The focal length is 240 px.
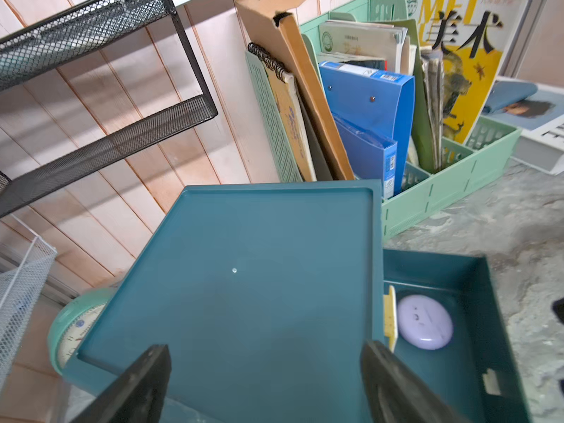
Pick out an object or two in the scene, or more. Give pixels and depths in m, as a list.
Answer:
- chest (243, 238): 0.189 m

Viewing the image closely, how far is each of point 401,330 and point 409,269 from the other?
0.064 metres

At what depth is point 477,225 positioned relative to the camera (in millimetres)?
394

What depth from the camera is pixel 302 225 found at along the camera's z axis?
0.184 m

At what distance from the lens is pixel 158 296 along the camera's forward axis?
171mm

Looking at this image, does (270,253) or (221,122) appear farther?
(221,122)

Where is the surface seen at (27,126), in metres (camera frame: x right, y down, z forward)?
(-0.394, -0.123, 0.338)

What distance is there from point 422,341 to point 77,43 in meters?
0.433

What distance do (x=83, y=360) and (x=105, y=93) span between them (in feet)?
1.224

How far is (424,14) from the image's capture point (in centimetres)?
40.9

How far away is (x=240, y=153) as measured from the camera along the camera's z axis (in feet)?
1.655

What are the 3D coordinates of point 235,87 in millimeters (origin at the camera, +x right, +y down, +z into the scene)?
(-87, -212, 433)

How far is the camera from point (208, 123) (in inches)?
17.62

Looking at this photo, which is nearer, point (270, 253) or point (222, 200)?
point (270, 253)

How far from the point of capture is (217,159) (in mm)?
492

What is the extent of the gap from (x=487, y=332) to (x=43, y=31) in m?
0.483

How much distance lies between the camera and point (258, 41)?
333mm

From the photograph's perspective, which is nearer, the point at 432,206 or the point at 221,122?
the point at 432,206
